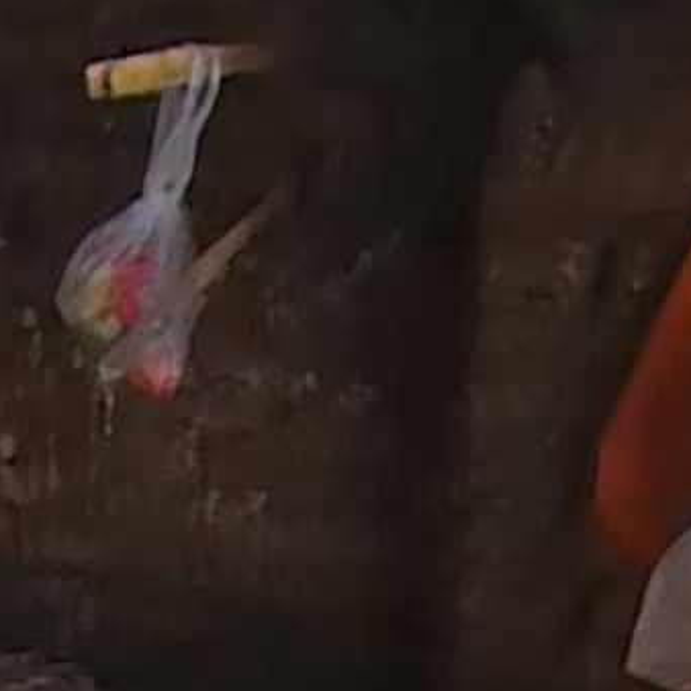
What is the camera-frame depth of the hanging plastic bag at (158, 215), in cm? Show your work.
Opposite edges: (200, 57), (124, 379)
Actual size parallel to the image plane ≈ 31.0 cm
Size in pixels = √((200 − 124)² + (379 − 57)²) = 331 px
Focal length ≈ 1380 px
Depth = focal length × actual size ÷ size in pixels = 1380 × 31.0 ÷ 331 = 129.2 cm
